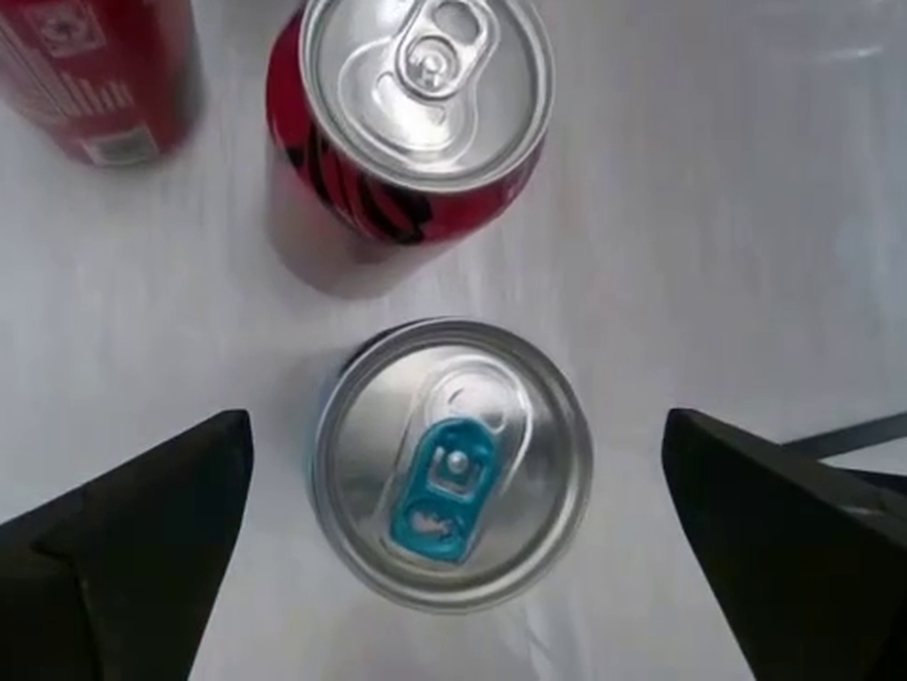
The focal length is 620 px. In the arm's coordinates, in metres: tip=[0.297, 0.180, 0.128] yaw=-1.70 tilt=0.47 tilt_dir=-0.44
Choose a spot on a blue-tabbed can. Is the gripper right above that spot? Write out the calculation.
Blue-tabbed can: pixel (452, 464)
Where the gripper would land: (455, 439)
Error right in the image: about 0.000 m
Error up in the image: about -0.005 m
Image right, in the arm's axes = (cos(yaw), sin(yaw)) = (cos(-1.70), sin(-1.70)) = (-0.129, -0.992)
Image up, in the arm's axes = (-sin(yaw), cos(yaw)) = (0.992, -0.129)
Move = error right * image right + error up * image up = 0.000 * (-0.129, -0.992) + (-0.005) * (0.992, -0.129) = (-0.005, 0.001) m
Target = tip + move = (0.297, 0.180) + (-0.005, 0.001) = (0.292, 0.181) m
Length of the move = sqrt((-0.005)^2 + 0.001^2) = 0.005 m
Lined up (within 0.02 m)? 0.005 < 0.02, so yes
